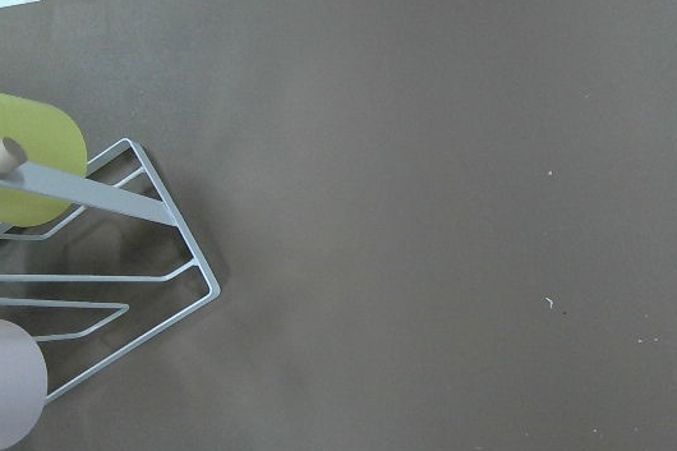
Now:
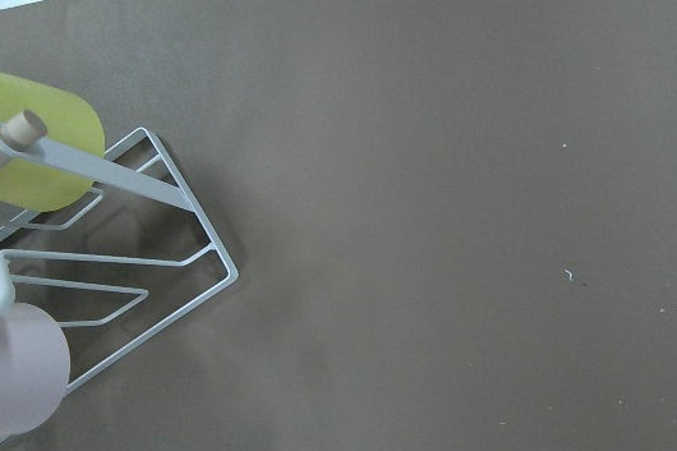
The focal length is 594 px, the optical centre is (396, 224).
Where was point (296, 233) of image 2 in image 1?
[280, 250]
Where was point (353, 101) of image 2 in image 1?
[340, 119]
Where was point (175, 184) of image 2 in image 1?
[158, 198]
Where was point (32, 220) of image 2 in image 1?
[8, 231]
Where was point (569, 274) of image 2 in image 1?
[549, 301]
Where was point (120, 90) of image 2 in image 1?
[105, 98]
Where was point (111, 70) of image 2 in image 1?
[97, 78]
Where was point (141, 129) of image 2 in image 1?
[125, 140]
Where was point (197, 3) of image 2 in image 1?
[185, 12]
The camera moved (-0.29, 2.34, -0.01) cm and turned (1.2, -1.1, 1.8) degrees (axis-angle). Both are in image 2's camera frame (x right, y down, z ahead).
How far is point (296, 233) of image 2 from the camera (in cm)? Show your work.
Match in image 1: (280, 250)
Lens distortion: small
With the camera's turn undone = (280, 250) rotated by (-1.2, 1.1, -1.8) degrees = (293, 266)
Disparity in y = 266 - 233 = 33 px
Pixels from centre = 266 - 224 = 42 px
Depth = (focal length × move down - pixels from centre × move ahead) / disparity = (594 × 2.34 - 42 × (-0.01)) / 33 = (1389.96 - (-0.42)) / 33 = 1390.38 / 33 = 42.1 cm
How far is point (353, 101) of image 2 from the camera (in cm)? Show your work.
Match in image 1: (340, 119)
Lens distortion: small
With the camera's turn undone = (340, 119) rotated by (-1.2, 1.1, -1.8) degrees = (349, 134)
Disparity in y = 134 - 101 = 33 px
Pixels from centre = 134 - 224 = -90 px
Depth = (focal length × move down - pixels from centre × move ahead) / disparity = (594 × 2.34 - (-90) × (-0.01)) / 33 = (1389.96 - 0.9) / 33 = 1389.06 / 33 = 42.1 cm
